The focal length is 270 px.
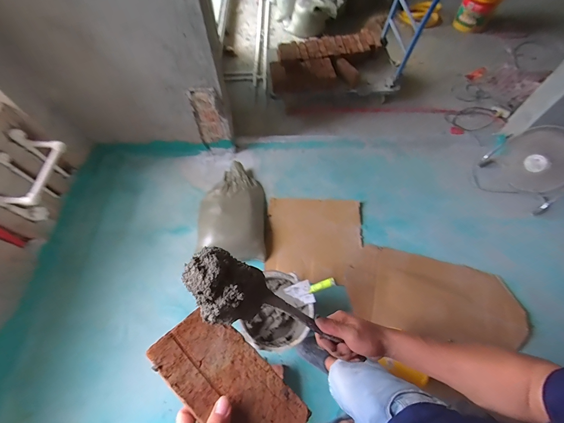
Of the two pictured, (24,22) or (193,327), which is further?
(24,22)

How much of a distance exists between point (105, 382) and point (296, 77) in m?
1.969

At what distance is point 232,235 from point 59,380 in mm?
984

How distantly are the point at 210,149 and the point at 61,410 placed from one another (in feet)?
4.846

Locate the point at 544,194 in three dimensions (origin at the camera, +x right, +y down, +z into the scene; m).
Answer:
(1.557, -0.098, 1.629)

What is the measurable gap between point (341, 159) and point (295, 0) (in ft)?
5.214

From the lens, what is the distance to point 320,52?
194.9 centimetres

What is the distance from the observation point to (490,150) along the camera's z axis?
175.7 centimetres

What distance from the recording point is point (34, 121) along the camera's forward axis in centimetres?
128.5

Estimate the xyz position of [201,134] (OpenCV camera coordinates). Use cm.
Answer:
(-48.9, -46.4, 166.4)

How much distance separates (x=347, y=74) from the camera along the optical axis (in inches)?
74.11

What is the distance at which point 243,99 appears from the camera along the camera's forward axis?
2.124 meters

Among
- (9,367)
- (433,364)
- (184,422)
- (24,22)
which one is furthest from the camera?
(9,367)

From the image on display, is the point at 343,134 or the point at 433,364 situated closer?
the point at 433,364

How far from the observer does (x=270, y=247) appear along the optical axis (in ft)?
5.003

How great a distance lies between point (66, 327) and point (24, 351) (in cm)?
16.5

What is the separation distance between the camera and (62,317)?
1328 millimetres

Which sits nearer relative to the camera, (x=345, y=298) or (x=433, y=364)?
(x=433, y=364)

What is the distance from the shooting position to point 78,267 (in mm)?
1431

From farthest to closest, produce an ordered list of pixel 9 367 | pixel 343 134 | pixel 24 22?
pixel 343 134
pixel 9 367
pixel 24 22

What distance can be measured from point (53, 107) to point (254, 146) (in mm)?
1066

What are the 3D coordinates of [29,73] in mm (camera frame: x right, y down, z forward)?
(-1085, -593, 1182)

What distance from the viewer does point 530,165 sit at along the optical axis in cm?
159.0
